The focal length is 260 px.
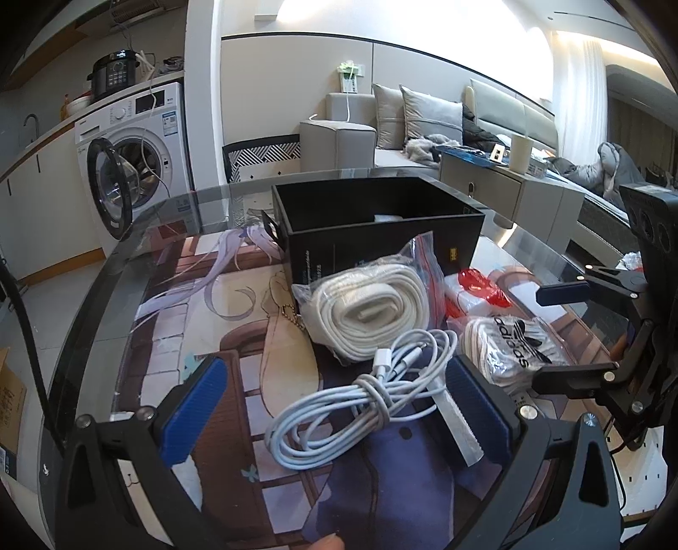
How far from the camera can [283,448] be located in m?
0.10

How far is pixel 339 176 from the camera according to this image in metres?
0.58

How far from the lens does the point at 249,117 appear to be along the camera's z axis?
53.96 inches

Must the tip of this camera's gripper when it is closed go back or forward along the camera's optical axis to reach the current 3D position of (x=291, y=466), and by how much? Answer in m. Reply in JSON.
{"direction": "back", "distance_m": 0.027}

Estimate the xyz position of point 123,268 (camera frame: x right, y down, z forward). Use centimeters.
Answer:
(-28.6, -1.7, 26.1)

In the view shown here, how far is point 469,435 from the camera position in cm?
10.9

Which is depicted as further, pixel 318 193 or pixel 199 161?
pixel 199 161

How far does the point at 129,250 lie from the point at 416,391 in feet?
1.35

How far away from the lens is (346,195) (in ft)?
0.90

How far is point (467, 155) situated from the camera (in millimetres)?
796

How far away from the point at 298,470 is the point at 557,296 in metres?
0.24

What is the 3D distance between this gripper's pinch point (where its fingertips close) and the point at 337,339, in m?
0.02

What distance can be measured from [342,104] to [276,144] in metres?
0.51

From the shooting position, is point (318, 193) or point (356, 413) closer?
point (356, 413)

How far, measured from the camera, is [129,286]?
231mm

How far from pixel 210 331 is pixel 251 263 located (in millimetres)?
96

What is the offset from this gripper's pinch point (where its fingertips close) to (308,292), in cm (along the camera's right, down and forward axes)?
(-1.6, -2.9, 1.9)

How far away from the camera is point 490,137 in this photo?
140.7 centimetres

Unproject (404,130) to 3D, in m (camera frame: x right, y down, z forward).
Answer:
(0.425, -0.960, 1.410)

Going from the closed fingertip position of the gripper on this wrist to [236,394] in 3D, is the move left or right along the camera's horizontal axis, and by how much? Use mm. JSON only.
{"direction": "left", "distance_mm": 65}

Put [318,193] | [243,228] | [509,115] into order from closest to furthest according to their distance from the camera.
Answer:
[318,193] → [243,228] → [509,115]

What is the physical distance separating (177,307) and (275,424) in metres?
0.16

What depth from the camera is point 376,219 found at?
0.29 meters

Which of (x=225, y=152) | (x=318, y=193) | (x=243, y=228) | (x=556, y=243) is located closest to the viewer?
(x=318, y=193)

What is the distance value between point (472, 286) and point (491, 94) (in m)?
2.50

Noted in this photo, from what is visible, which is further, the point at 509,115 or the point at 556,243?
the point at 509,115

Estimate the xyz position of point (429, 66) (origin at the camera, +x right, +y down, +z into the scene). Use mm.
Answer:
(718, -1695, 1426)
